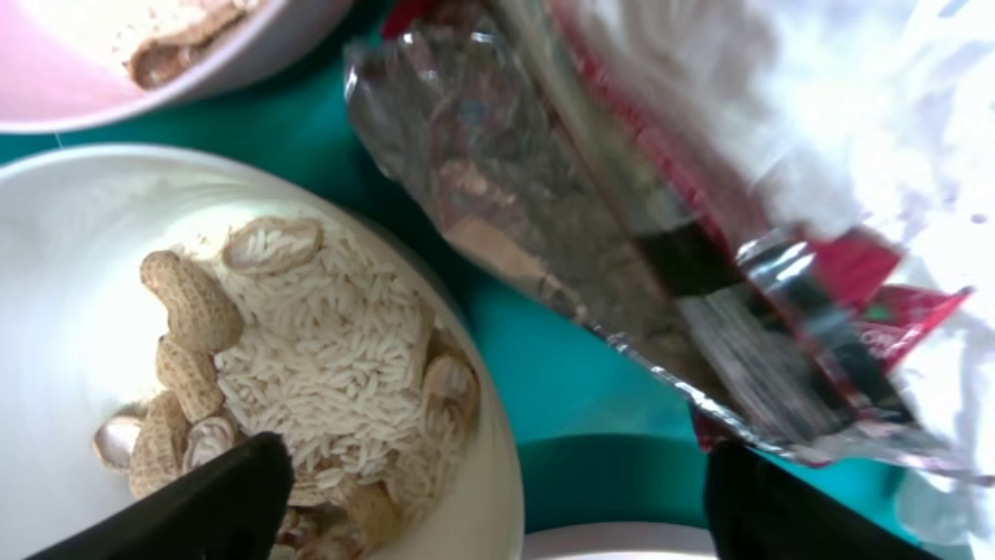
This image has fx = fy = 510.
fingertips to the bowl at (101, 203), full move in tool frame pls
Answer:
Left 7.2 centimetres; up 4.5 centimetres; forward 1.7 centimetres.
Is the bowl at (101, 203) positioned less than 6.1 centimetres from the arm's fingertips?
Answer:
No.
